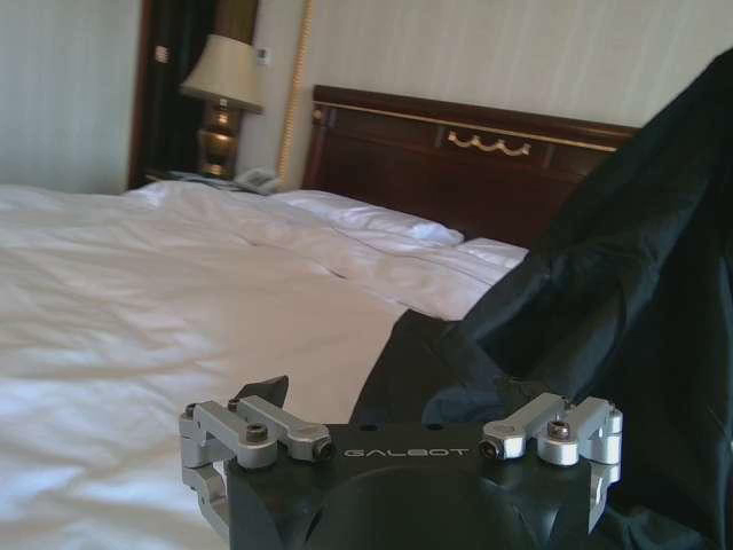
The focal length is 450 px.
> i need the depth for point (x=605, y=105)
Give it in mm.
1707
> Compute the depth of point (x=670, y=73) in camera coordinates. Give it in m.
1.591
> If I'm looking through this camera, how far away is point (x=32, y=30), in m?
2.733
